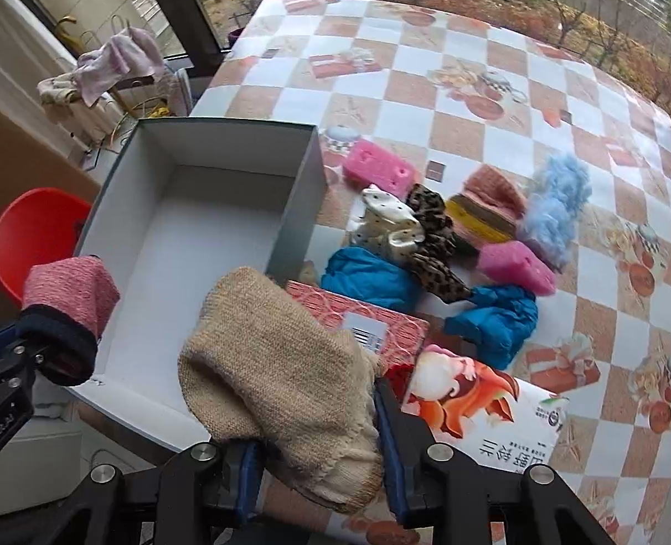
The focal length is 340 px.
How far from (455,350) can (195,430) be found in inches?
10.17

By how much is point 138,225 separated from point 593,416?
1.832ft

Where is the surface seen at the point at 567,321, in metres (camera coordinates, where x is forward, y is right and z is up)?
(0.300, 0.248, -0.047)

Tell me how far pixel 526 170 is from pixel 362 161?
20.0 centimetres

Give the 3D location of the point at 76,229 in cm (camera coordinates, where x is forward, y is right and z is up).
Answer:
(65.1, -62.5, 11.9)

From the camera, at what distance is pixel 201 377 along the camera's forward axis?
0.263 feet

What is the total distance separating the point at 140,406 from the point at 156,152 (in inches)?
11.09

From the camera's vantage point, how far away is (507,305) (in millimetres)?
273

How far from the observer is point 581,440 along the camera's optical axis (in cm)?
26.2

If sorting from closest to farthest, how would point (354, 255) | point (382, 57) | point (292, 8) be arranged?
point (354, 255) < point (382, 57) < point (292, 8)

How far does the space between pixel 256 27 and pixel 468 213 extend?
473 millimetres

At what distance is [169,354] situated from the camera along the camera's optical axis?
1.059 ft

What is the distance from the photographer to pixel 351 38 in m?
0.429

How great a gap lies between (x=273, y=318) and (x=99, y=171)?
147.4cm

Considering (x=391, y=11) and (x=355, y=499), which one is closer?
(x=355, y=499)

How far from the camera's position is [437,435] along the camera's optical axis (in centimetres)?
22.5

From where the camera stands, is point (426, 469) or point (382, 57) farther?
point (382, 57)

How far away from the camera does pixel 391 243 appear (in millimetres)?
280

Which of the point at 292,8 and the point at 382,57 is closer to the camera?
the point at 382,57

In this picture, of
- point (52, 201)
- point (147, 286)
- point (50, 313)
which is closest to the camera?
point (50, 313)

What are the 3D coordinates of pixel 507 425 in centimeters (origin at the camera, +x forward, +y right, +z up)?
(22.2, 13.6, -11.6)

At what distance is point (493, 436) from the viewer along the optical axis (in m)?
0.221

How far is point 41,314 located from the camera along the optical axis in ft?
0.426
